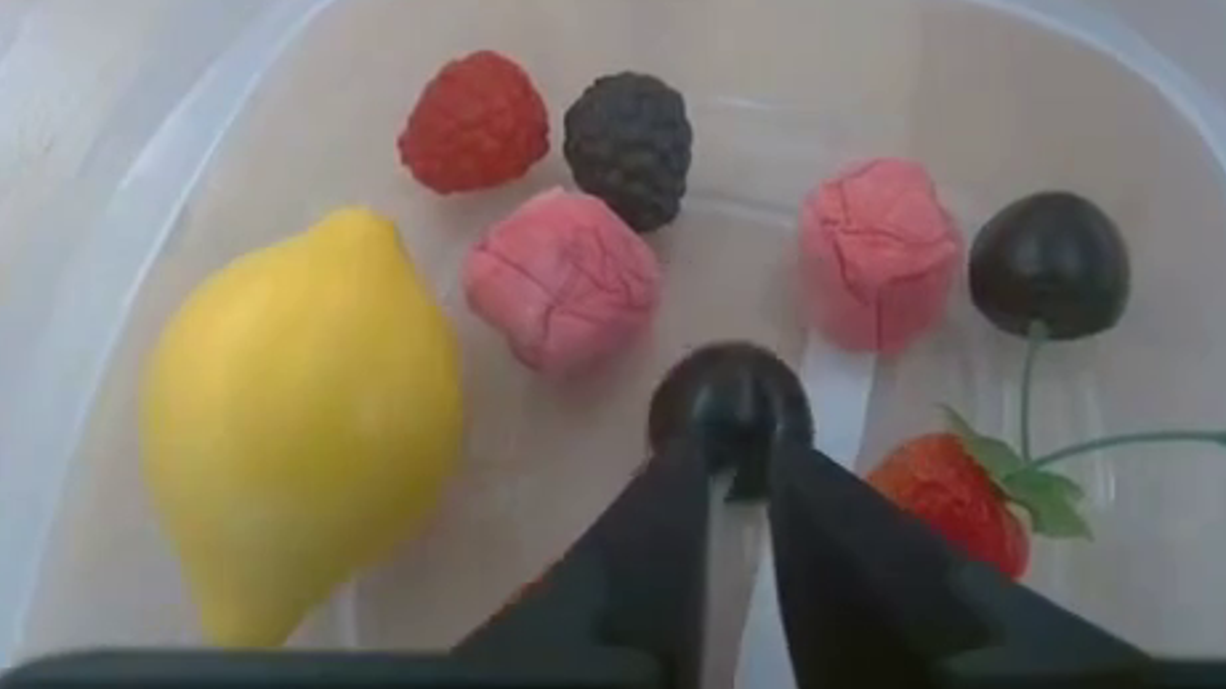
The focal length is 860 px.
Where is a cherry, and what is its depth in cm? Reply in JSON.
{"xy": [1049, 262], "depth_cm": 14.0}
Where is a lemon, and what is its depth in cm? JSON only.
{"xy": [304, 413], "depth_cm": 11.4}
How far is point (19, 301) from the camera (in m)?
0.167
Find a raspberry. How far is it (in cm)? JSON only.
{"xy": [472, 121], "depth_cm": 15.0}
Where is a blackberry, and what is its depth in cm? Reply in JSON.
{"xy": [628, 142], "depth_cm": 14.7}
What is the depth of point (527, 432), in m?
0.154
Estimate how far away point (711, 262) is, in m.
0.166
